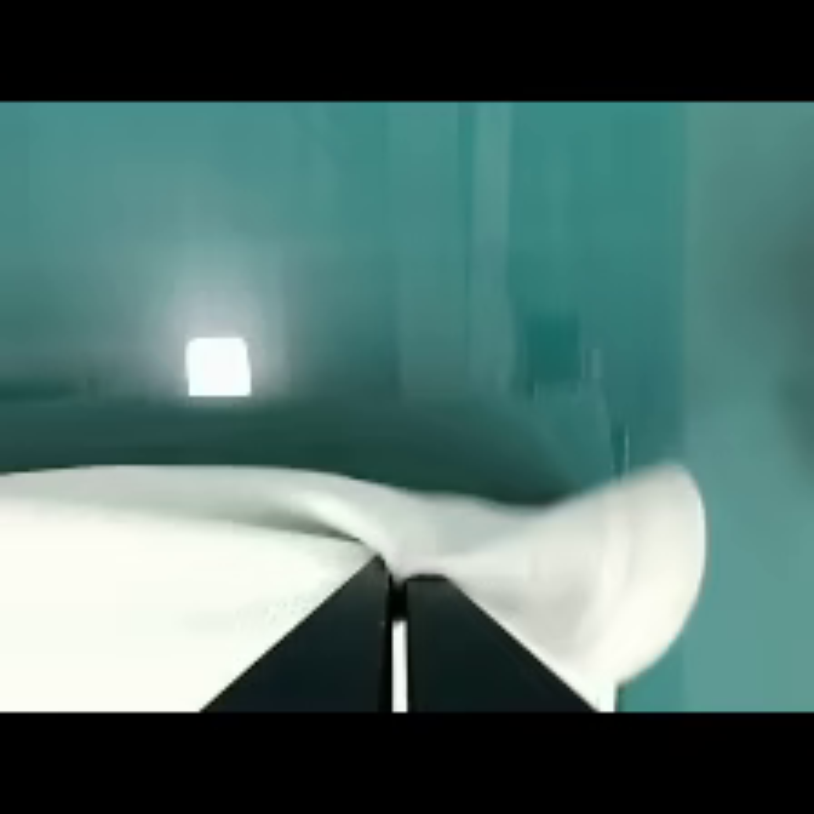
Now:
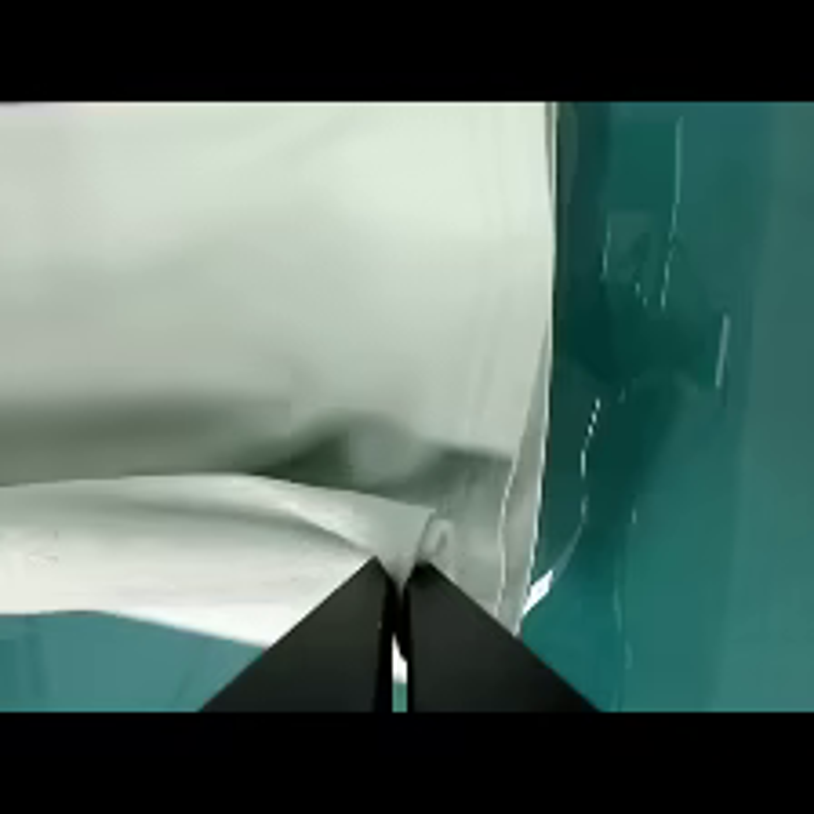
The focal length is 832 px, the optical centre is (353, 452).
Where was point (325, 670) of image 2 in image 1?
on the gripper
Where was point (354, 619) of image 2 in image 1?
on the gripper
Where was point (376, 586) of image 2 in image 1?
on the gripper
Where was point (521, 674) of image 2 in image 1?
on the gripper
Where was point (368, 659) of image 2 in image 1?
on the gripper
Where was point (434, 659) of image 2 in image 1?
on the gripper
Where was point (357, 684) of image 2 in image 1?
on the gripper
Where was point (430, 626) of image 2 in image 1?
on the gripper
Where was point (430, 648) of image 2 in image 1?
on the gripper
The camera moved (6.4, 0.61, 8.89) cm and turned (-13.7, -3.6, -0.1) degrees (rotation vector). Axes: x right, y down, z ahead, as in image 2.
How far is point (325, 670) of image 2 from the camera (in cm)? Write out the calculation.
In image 1: it moves with the camera, so can't triangulate
Estimated depth ≈ 11.4 cm
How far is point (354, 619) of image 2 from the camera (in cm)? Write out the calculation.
In image 1: it moves with the camera, so can't triangulate
Estimated depth ≈ 13.2 cm
